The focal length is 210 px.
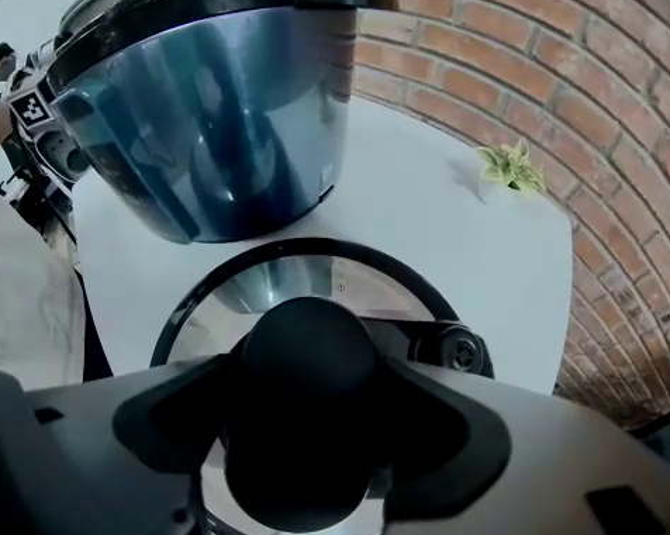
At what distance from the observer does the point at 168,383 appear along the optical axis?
60 millimetres

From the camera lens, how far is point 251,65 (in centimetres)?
7.5

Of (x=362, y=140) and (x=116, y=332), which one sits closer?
(x=116, y=332)

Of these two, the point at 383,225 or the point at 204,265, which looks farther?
the point at 383,225

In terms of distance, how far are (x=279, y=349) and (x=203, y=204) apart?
11.3 cm

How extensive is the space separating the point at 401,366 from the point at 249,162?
145 millimetres

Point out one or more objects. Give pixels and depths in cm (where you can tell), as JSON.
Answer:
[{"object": "open pressure cooker pot", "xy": [209, 116], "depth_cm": 8.4}, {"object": "small potted plant", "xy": [510, 166]}, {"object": "black knob", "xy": [306, 410], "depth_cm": 8.8}]

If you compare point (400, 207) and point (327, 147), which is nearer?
point (327, 147)

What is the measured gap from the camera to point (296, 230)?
0.207 metres

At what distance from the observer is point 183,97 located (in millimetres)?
70

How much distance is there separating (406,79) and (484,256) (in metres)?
0.349

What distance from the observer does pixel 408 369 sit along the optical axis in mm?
90

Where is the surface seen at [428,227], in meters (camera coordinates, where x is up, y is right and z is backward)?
(0.043, 0.104, -0.229)

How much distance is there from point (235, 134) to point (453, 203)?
0.257 m

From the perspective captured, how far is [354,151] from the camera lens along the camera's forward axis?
0.284m

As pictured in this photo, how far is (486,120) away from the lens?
0.946 feet

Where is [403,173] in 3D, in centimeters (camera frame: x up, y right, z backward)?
(12.4, 9.4, -27.0)

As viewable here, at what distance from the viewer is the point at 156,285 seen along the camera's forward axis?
173mm
